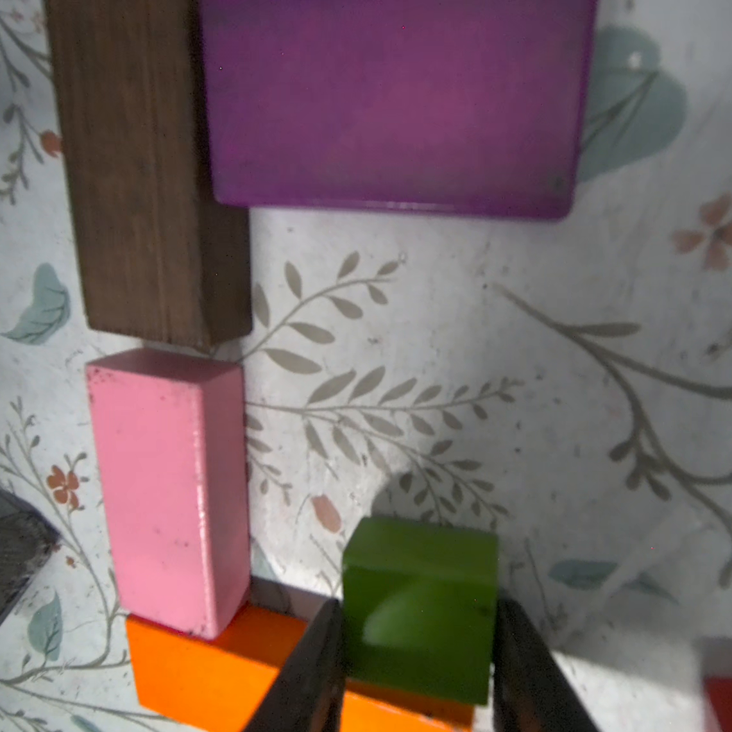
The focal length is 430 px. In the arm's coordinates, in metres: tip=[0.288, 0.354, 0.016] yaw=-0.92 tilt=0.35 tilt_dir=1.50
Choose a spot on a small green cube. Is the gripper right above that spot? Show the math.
Small green cube: pixel (420, 566)
Spot straight below the gripper: (427, 623)
Offset right in the picture ≈ 0.001 m
Offset up in the picture ≈ 0.019 m
Picture right, in the arm's axes = (cos(yaw), sin(yaw)) = (cos(-0.92), sin(-0.92)) = (0.606, -0.796)
Picture up, in the arm's axes = (-sin(yaw), cos(yaw)) = (0.796, 0.606)
Move = offset right × picture right + offset up × picture up = 0.001 × (0.606, -0.796) + 0.019 × (0.796, 0.606) = (0.016, 0.011) m
Goal = tip + move = (0.288, 0.354) + (0.016, 0.011) = (0.304, 0.365) m
Length of the move = √(0.016² + 0.011²) = 0.019 m
Lined up (within 0.02 m)? 0.019 < 0.02, so yes
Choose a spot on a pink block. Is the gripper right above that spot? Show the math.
Pink block: pixel (162, 486)
Spot straight below the gripper: (427, 623)
Offset right in the picture ≈ -0.057 m
Offset up in the picture ≈ 0.028 m
Picture right, in the arm's axes = (cos(yaw), sin(yaw)) = (cos(-0.92), sin(-0.92)) = (0.606, -0.796)
Picture up, in the arm's axes = (-sin(yaw), cos(yaw)) = (0.796, 0.606)
Move = offset right × picture right + offset up × picture up = -0.057 × (0.606, -0.796) + 0.028 × (0.796, 0.606) = (-0.012, 0.062) m
Goal = tip + move = (0.288, 0.354) + (-0.012, 0.062) = (0.276, 0.416) m
Length of the move = √((-0.012)² + 0.062²) = 0.063 m
Lined up (within 0.02 m)? 0.063 ≥ 0.02, so no
